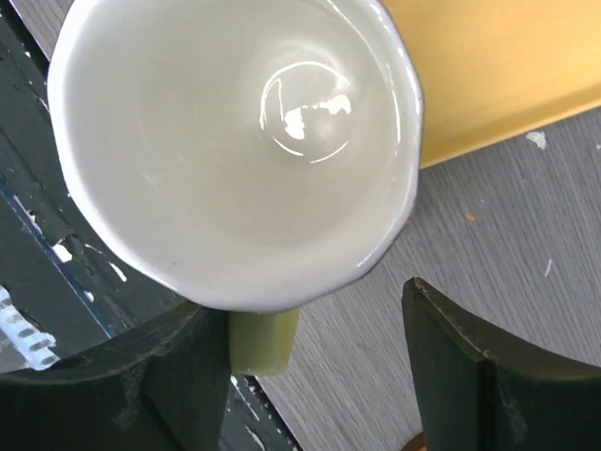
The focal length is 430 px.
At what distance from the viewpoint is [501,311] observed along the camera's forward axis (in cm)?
21.7

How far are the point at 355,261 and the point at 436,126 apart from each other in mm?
119

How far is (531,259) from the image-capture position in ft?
0.67

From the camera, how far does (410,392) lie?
243 millimetres

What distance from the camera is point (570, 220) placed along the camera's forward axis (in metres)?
0.20

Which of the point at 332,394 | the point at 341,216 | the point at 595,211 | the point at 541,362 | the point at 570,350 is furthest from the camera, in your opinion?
the point at 332,394

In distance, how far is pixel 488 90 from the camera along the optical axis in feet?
0.60

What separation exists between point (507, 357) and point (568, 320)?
173 millimetres

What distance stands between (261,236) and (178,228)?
0.02 meters

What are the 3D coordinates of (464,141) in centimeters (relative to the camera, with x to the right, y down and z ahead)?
(7.4, -3.8, 18.8)

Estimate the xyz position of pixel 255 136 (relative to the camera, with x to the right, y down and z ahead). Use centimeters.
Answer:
(-1.1, -2.2, 10.8)

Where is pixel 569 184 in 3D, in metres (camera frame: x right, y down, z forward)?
(0.126, -0.019, 0.190)

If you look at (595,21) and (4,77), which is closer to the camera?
(595,21)

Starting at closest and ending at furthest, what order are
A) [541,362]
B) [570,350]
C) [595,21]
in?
[541,362] → [595,21] → [570,350]

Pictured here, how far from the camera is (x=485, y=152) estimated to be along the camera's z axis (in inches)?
7.58

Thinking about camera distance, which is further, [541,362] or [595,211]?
[595,211]

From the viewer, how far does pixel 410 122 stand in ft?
0.28

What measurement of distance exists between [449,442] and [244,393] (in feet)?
0.63

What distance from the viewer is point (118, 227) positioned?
105mm

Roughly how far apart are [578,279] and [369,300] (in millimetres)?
106

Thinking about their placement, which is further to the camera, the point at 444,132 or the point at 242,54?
the point at 444,132

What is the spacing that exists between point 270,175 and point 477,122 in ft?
0.40

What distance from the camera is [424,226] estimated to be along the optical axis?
209 millimetres
